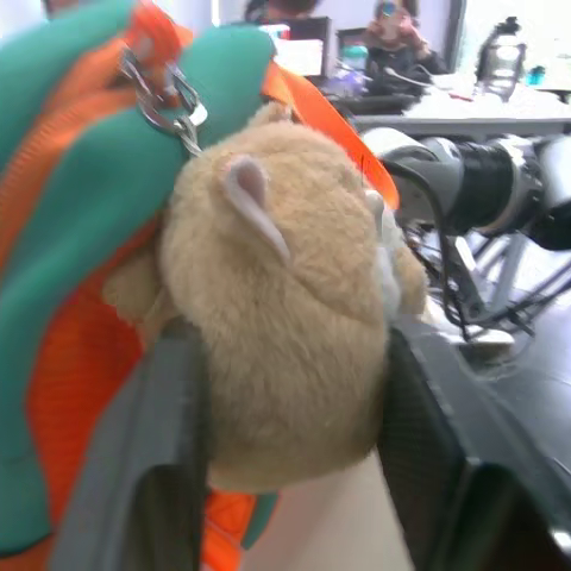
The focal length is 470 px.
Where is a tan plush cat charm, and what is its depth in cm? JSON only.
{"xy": [296, 339], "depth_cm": 7.8}
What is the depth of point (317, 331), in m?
0.08
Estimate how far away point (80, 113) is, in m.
0.10
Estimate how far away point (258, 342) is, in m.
0.08
